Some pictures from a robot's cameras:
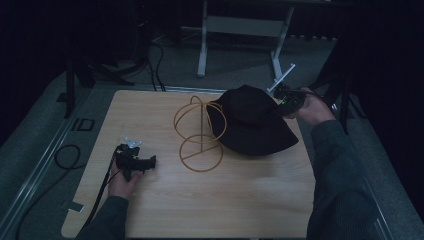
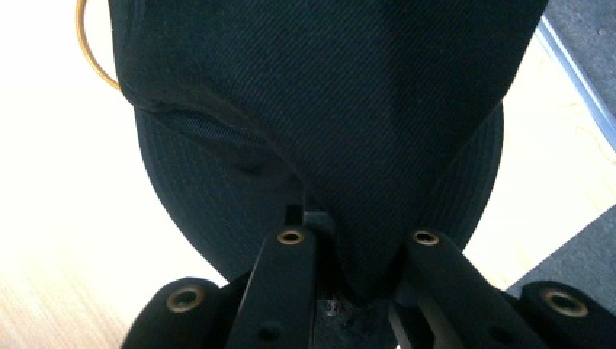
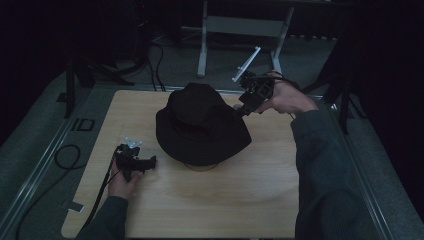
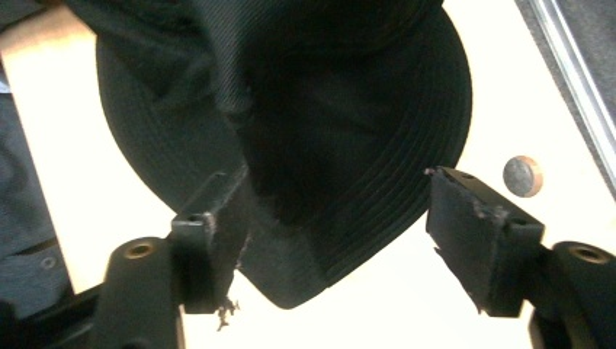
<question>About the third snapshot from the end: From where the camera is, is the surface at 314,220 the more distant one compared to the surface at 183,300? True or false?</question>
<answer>True.</answer>
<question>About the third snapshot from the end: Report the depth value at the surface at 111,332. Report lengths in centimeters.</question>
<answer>About 28.5 cm from the camera.</answer>
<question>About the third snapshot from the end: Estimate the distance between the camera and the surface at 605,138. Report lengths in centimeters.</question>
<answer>I'd say 33.5 cm.</answer>
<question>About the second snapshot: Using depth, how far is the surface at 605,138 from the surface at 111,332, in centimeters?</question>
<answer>About 53.1 cm, straight-line.</answer>
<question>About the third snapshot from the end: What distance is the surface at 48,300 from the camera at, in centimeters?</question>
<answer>Roughly 28.4 cm from the viewpoint.</answer>
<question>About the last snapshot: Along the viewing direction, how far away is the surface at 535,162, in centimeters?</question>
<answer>About 36.0 cm from the camera.</answer>
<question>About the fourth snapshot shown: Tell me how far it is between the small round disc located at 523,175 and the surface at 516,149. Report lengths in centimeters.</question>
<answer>Somewhere around 3.1 cm.</answer>
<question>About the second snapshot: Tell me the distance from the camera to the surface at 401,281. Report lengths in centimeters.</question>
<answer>I'd estimate 8.1 cm.</answer>
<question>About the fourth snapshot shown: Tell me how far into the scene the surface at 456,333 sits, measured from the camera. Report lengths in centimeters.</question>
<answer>It's 34.4 cm away.</answer>
